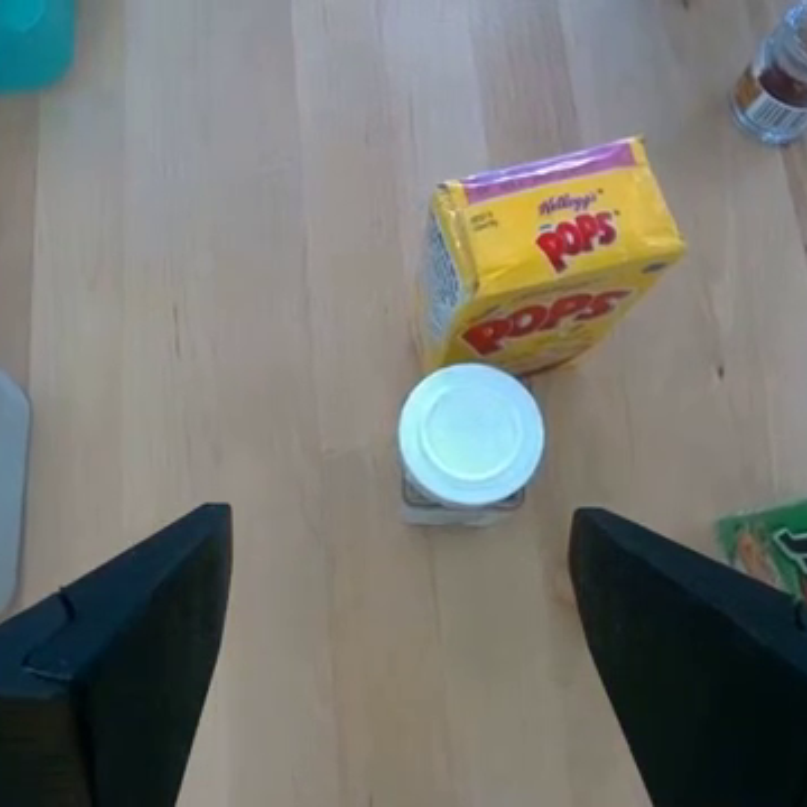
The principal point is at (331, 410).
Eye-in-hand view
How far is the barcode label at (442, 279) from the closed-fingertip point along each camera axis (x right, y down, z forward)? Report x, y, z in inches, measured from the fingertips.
(1.1, -2.5, 5.2)
